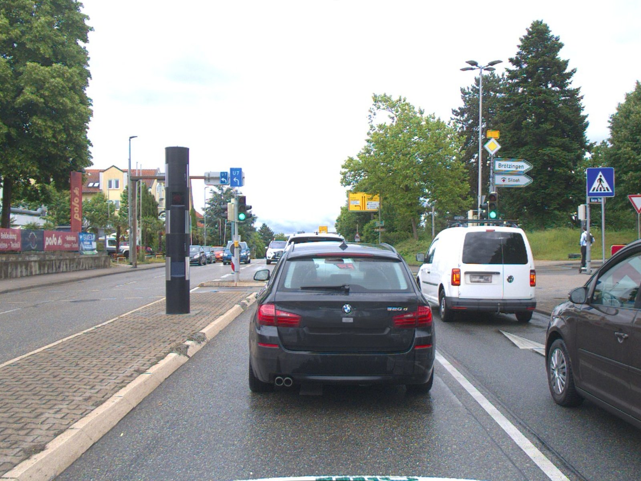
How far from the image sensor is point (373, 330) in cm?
564

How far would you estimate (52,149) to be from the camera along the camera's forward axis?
36.8 meters

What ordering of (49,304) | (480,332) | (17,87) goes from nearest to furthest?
1. (480,332)
2. (49,304)
3. (17,87)

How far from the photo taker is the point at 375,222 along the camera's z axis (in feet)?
218

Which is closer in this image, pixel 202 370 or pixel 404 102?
pixel 202 370

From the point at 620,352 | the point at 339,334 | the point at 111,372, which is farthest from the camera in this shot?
the point at 111,372

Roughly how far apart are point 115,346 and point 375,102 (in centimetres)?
4920

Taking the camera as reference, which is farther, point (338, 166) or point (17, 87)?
point (338, 166)

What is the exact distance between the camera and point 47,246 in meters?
31.7

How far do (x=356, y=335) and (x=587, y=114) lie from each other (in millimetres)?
60554

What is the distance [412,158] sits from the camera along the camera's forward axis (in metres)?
51.2

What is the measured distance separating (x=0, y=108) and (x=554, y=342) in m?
35.5

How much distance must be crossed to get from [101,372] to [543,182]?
182 feet

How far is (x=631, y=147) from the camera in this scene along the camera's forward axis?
52.0 meters

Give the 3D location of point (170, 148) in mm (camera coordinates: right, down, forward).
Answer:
(-2824, -1656, 12219)

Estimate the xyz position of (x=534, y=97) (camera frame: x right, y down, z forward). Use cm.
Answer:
(1912, -1219, 5747)

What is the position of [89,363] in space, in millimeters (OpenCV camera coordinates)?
(-2570, 1304, 7267)

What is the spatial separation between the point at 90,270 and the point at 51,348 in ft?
101

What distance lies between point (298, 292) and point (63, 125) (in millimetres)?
35225

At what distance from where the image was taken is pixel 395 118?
54.3m

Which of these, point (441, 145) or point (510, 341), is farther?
point (441, 145)

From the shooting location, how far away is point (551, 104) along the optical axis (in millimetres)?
57277

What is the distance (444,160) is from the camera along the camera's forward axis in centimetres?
5475
